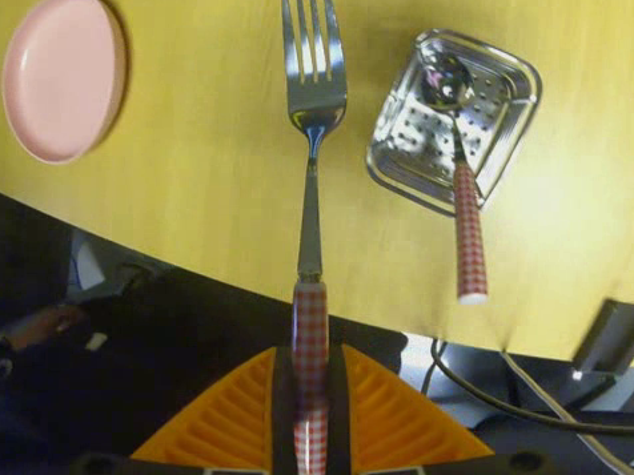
So how far away from us is the spoon seen at 460,178 in this picture?
0.219 m
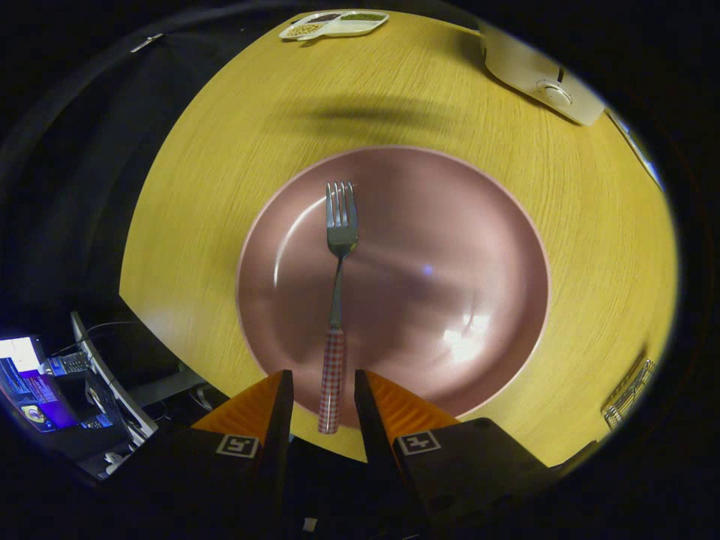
So how far away from us is the pink plate seen at 483,225 in this picture?
0.147 m
